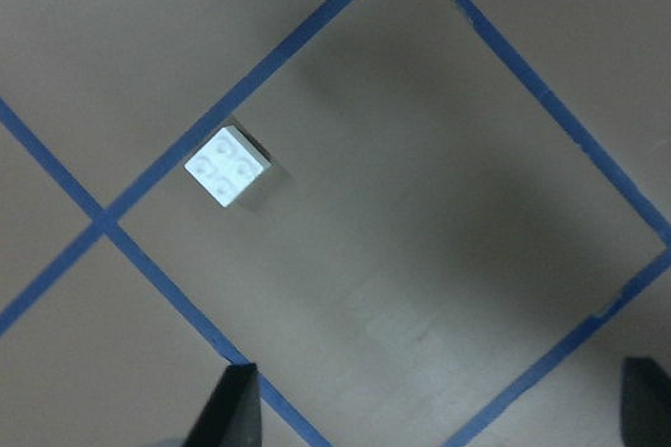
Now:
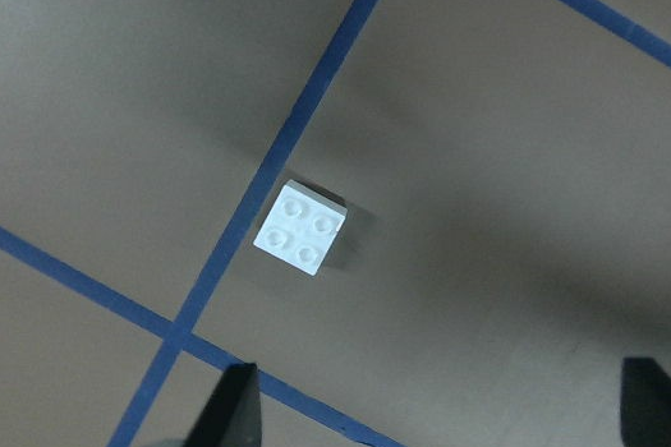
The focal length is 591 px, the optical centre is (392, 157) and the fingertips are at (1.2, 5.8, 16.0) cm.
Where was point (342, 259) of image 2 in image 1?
[252, 203]
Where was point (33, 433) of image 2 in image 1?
out of view
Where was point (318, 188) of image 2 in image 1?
[252, 138]
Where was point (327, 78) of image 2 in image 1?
[285, 56]
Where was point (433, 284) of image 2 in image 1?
[320, 247]
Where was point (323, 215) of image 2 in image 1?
[246, 161]
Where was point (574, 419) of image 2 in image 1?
[403, 395]
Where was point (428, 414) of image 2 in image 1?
[286, 352]
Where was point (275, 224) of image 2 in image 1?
[206, 156]
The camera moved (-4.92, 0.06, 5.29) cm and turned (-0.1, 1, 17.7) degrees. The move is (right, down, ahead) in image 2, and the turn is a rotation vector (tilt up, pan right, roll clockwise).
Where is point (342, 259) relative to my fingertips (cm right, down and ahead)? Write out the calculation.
Match in image 1: (252, 203)
Lens distortion: small
With the camera's turn undone = (252, 203) rotated by (0.1, -1, -17.7) degrees = (262, 244)
Parallax in x = 262 - 342 = -80 px
Pixels from centre = 262 - 392 = -130 px
Depth = (focal length · move right - pixels from centre · move ahead) / parallax = (591 · (-4.92) - (-130) · 5.29) / (-80) = (-2907.72 - (-687.7)) / (-80) = -2220.02 / (-80) = 27.8 cm
Right of the camera = (x - centre x) · depth / focal length = (342 - 392) · 27.8 / 591 = -2.4 cm
Down from the camera = (y - centre y) · depth / focal length = (259 - 157) · 27.8 / 591 = 4.8 cm
Offset = (right, down, depth) - fingertips = (-2.4, 4.8, 27.8) - (1.2, 5.8, 16.0) = (-3.6, -1.0, 11.8) cm
Between the fingers? no
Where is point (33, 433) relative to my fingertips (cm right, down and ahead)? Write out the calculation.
Match in image 1: out of view, so can't triangulate
Estimated depth ≈ 28.6 cm
Right of the camera ≈ -17.5 cm
Down from the camera ≈ 13.5 cm
Offset = (right, down, depth) - fingertips = (-17.5, 13.5, 28.6) - (1.2, 5.8, 16.0) = (-18.7, 7.7, 12.6) cm
Between the fingers? no
